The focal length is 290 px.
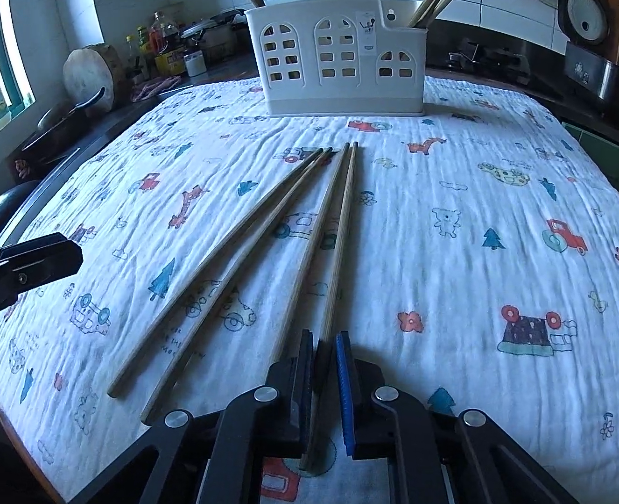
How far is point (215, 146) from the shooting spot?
29.0 cm

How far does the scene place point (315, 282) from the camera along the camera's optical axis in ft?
0.503

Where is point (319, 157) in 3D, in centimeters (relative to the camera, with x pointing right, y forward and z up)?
(0.8, 22.9, 7.8)

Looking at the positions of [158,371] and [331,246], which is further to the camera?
[331,246]

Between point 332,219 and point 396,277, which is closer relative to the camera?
point 396,277

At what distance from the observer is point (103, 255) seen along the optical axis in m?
0.199

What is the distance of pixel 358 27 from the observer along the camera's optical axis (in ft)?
0.738

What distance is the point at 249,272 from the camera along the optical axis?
16.3cm

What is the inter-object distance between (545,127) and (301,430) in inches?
18.34

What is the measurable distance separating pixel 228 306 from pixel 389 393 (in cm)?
10.1

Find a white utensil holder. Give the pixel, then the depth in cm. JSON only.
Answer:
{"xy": [343, 62], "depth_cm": 25.9}

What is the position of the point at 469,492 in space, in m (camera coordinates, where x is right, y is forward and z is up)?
(0.037, 0.041, -0.055)

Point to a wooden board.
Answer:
(88,71)

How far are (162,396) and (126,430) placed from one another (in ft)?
0.109

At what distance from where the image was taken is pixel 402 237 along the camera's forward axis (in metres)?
0.167

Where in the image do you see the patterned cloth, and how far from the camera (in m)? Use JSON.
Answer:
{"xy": [485, 212], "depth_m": 0.173}

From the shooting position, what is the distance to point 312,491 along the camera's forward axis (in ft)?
0.278

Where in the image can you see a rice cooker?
[593,53]

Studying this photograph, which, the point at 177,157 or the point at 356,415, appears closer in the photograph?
the point at 356,415

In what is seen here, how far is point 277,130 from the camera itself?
0.292m

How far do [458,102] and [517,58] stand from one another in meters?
0.611
